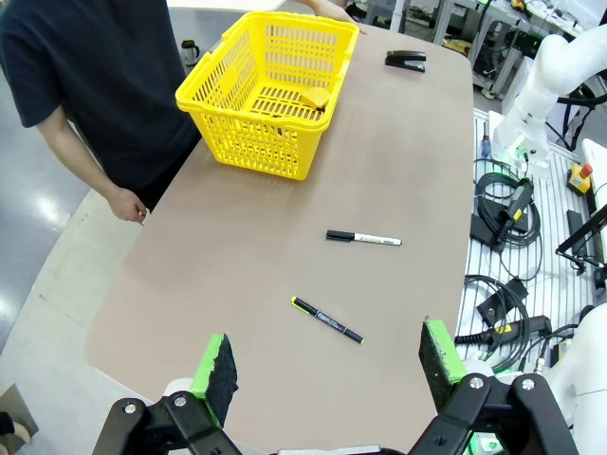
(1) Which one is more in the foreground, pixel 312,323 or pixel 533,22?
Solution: pixel 312,323
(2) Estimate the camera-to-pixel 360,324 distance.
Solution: 53.9 cm
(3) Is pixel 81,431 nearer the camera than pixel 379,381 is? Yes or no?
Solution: no
